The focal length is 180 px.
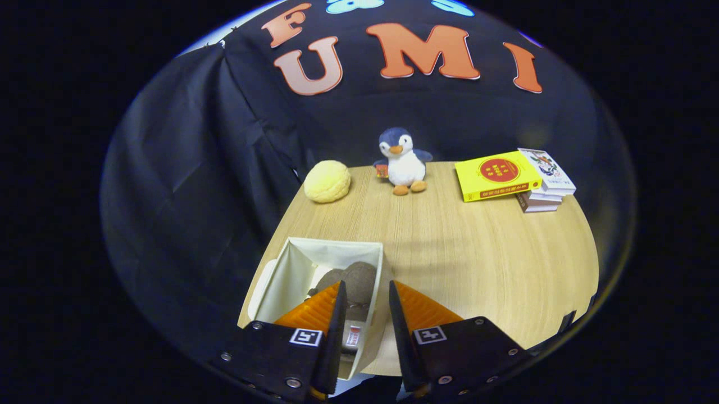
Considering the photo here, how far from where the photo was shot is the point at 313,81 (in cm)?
56.8

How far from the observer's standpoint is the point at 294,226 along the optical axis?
0.579 metres

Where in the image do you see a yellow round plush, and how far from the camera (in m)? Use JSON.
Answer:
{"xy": [327, 180], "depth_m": 0.560}

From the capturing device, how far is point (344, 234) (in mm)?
514

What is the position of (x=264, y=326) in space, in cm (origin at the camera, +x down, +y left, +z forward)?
(7.1, 5.3, 6.6)

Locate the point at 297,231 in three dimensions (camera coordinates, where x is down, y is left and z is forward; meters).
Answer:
(0.082, 0.219, 0.563)

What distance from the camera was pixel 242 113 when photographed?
0.642 meters

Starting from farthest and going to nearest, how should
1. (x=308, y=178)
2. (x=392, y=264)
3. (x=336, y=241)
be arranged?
(x=308, y=178) → (x=392, y=264) → (x=336, y=241)

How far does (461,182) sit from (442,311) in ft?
1.583

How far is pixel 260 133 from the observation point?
766mm

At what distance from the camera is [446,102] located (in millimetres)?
524

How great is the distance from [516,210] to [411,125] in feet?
1.734

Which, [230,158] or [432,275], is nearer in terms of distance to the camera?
[432,275]

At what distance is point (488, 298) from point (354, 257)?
31.7 centimetres

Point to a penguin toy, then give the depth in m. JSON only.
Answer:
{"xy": [401, 163], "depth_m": 0.508}

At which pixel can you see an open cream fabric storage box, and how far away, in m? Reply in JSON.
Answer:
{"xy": [297, 264], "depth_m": 0.362}

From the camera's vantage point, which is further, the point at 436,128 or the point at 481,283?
the point at 436,128

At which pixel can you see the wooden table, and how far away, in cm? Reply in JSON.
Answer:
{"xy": [477, 264], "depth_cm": 35.4}

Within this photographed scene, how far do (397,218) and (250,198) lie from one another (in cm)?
85.9

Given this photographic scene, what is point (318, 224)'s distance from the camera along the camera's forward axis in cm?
56.3

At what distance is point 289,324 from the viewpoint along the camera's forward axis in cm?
7.9
